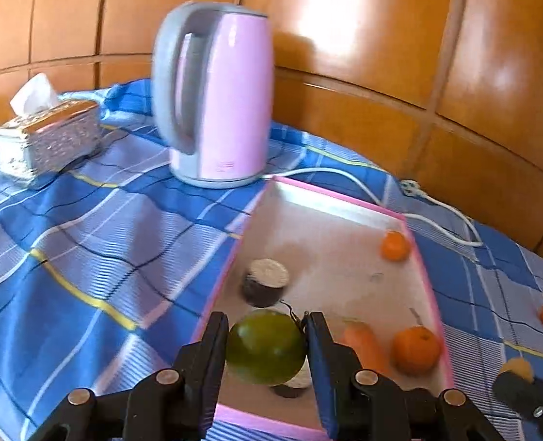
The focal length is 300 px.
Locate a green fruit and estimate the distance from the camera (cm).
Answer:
(266, 347), 9.8 cm

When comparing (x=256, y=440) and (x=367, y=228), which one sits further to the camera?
(x=367, y=228)

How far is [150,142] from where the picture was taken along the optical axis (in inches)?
19.53

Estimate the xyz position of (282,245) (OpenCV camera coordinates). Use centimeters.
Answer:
(1.1, 2.7, 31.2)

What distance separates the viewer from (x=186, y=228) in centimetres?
31.2

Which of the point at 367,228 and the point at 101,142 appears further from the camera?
the point at 101,142

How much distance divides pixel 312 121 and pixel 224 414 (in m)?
0.51

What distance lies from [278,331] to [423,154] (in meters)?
0.52

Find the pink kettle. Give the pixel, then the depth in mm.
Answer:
[219, 92], 328 mm

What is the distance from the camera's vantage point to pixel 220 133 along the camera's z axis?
356 millimetres

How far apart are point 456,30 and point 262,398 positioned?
0.60 meters

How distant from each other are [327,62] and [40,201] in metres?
0.51

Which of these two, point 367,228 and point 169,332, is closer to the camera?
point 169,332

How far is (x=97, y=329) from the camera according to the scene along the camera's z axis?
7.06 inches

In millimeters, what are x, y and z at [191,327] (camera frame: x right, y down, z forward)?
(-60, 80, 208)

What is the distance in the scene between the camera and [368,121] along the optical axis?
0.51m

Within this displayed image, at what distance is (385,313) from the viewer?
10.14 inches

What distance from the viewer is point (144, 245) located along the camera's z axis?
10.59 inches

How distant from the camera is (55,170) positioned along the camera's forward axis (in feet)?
1.20
